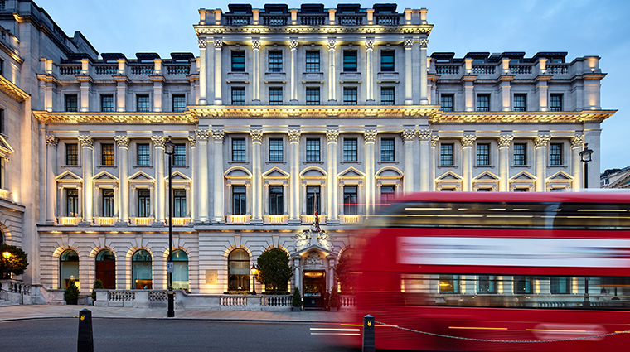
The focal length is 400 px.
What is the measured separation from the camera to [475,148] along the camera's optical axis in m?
31.3

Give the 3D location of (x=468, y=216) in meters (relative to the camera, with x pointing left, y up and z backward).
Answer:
(-3.74, -0.99, -9.67)

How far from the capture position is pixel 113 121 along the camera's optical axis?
30844 mm

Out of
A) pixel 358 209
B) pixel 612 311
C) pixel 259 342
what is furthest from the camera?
pixel 358 209

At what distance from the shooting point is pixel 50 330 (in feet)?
49.4

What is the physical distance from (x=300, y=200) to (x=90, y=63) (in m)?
19.9

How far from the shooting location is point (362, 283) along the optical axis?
387 inches

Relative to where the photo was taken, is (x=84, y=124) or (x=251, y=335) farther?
(x=84, y=124)

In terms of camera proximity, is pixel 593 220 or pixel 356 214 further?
pixel 356 214

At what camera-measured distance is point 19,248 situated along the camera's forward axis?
92.1ft

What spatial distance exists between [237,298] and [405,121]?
1737 cm

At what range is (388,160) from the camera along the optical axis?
3059 cm

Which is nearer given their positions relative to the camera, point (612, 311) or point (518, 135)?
point (612, 311)

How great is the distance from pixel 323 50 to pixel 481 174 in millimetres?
15516

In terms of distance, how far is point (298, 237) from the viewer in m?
29.3

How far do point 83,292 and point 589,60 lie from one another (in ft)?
139

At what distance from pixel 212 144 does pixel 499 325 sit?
24700 mm

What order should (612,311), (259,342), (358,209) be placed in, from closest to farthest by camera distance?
(612,311) → (259,342) → (358,209)

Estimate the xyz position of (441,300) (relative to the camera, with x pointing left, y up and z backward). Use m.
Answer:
(-2.99, -2.94, -9.38)

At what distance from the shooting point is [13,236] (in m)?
28.1

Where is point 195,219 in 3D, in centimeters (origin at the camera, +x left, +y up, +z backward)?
(899, -324, -2983)

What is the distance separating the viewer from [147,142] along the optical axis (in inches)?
1243

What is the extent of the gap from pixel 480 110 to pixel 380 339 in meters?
26.3
